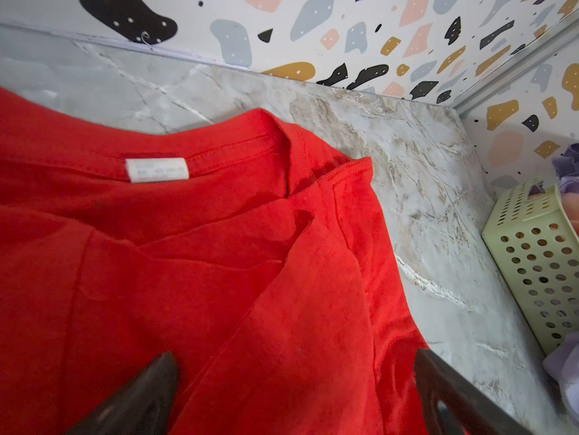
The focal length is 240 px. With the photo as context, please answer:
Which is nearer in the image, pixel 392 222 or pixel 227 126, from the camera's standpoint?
pixel 227 126

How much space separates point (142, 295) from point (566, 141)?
0.63 metres

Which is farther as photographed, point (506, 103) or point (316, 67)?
point (506, 103)

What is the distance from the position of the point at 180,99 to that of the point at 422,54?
31.3 centimetres

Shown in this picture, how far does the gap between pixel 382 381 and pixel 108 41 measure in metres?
0.25

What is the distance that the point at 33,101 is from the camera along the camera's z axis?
0.357ft

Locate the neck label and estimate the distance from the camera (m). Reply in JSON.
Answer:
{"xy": [156, 170], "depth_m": 0.124}

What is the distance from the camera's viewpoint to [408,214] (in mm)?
246

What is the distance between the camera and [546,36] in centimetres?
38.7

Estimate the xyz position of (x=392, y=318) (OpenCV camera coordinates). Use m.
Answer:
(0.075, 0.069, 0.173)

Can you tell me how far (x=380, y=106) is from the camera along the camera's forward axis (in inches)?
11.52

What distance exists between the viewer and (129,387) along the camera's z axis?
75mm

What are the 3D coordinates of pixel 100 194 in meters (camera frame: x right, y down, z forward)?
(-0.081, -0.009, 0.107)

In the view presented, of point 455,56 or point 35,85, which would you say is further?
point 455,56

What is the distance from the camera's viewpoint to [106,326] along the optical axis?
91mm

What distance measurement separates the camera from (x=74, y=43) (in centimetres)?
12.8

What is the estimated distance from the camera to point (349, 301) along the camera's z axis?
0.459ft

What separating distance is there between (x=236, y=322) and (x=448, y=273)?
23.6cm
